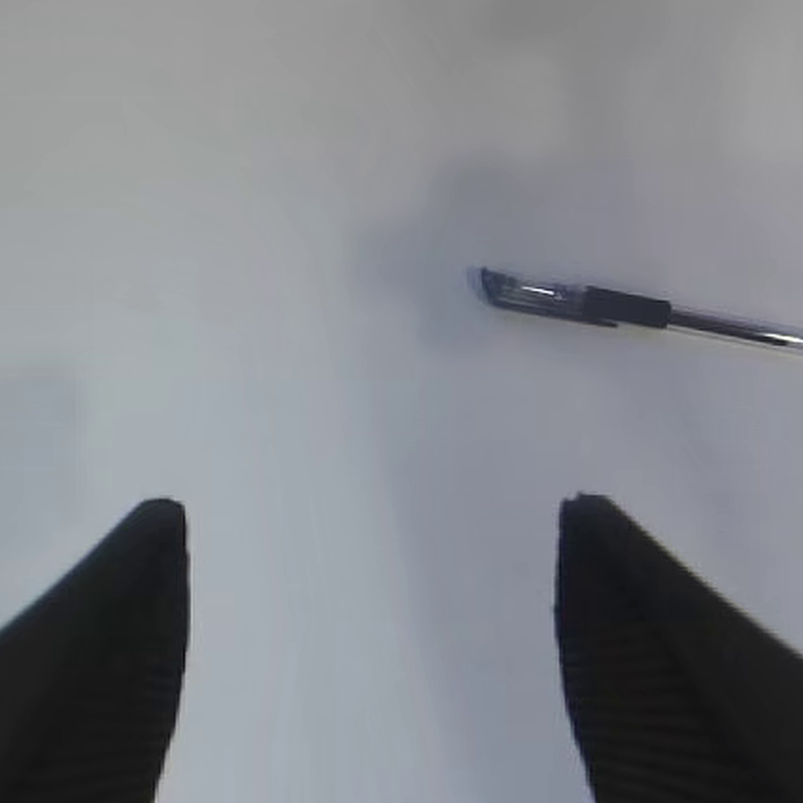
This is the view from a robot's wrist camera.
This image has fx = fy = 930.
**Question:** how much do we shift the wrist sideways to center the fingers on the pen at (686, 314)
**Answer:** Right: 11.5 cm

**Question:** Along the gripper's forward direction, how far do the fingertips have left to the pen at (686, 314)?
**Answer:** 21.2 cm

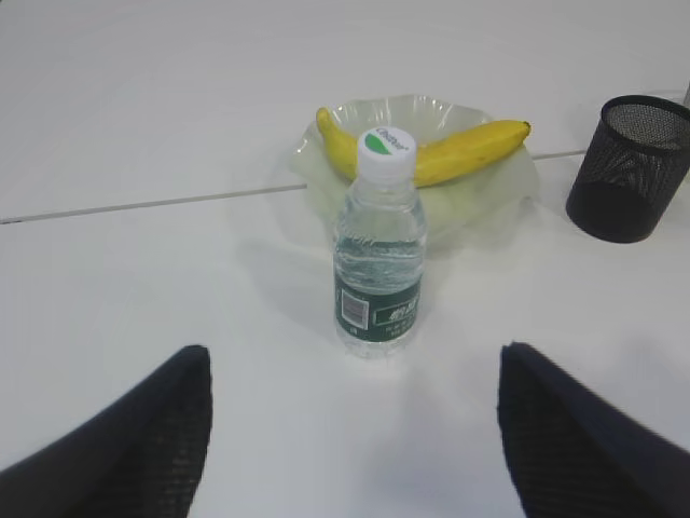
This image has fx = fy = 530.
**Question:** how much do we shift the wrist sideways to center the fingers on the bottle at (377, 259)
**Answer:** Right: 1.6 cm

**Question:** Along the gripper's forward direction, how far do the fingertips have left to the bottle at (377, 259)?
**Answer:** 18.9 cm

